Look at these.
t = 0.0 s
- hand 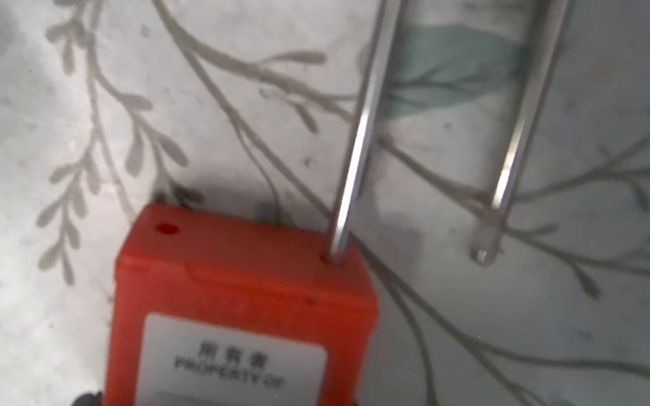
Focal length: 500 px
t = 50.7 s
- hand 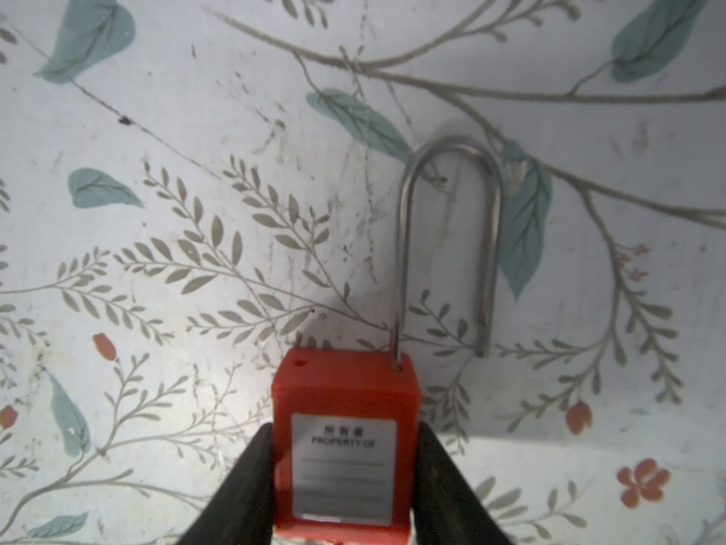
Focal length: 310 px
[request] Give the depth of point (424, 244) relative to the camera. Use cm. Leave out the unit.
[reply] 9.0
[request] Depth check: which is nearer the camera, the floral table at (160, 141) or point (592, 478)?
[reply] floral table at (160, 141)
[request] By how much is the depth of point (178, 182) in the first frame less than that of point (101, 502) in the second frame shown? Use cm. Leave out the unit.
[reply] 2.6
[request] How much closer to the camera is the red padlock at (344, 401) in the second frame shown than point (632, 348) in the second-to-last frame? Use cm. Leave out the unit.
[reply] 2.7
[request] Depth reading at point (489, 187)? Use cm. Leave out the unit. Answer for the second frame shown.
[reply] 8.6
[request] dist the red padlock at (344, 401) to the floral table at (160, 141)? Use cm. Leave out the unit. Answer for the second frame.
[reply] 8.6
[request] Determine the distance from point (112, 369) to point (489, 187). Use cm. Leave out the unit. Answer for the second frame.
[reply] 13.2
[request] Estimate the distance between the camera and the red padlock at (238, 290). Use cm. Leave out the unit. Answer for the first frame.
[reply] 7.1
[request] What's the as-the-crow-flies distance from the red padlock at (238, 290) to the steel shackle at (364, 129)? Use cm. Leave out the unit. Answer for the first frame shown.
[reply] 3.3
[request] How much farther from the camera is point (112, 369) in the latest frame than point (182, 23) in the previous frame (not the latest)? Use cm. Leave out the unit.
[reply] 2.3
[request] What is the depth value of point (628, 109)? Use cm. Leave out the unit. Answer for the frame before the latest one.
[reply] 9.0
